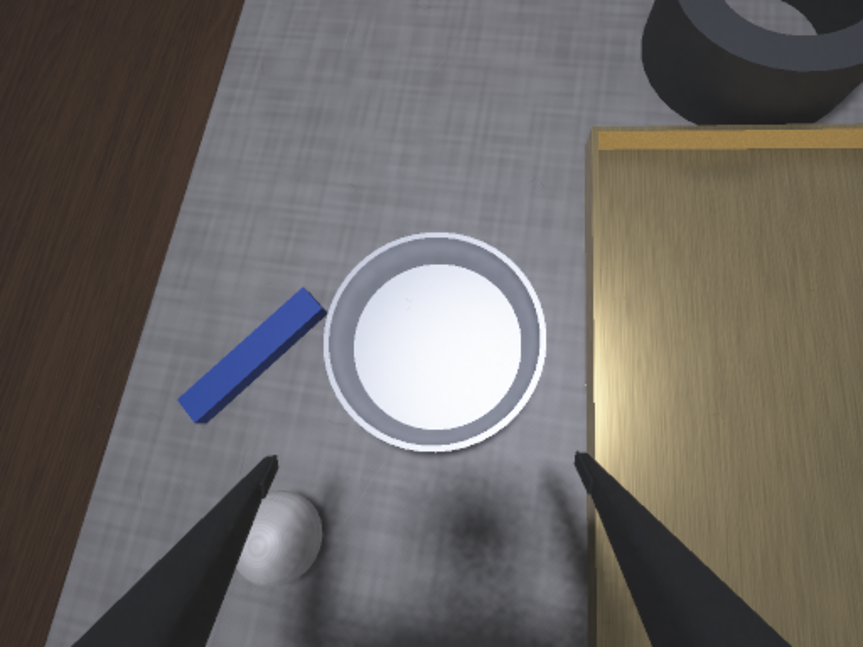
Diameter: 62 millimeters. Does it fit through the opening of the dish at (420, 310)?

yes

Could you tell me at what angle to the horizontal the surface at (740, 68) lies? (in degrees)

around 89 degrees

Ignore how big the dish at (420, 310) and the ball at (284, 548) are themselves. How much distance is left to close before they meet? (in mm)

around 42 millimeters

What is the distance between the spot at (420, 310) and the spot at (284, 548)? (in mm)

around 126 millimeters

